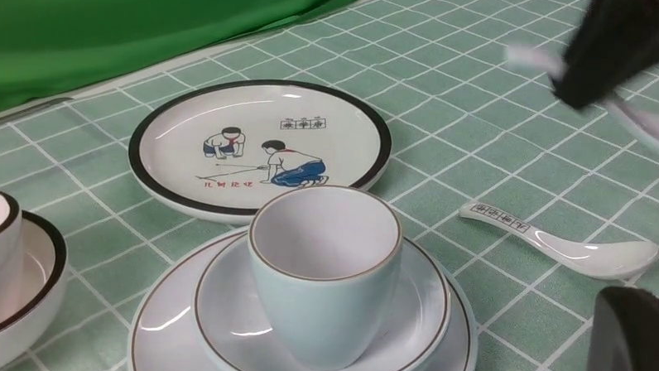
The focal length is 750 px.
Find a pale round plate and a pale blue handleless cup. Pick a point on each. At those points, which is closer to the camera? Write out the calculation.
Pale round plate: pixel (247, 140), depth ≈ 58.4 cm
Pale blue handleless cup: pixel (324, 231), depth ≈ 39.0 cm
Compare the depths: 39.0 < 58.4
Closer to the camera: pale blue handleless cup
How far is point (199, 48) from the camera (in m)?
0.733
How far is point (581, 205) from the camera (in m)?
0.535
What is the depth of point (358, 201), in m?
0.385
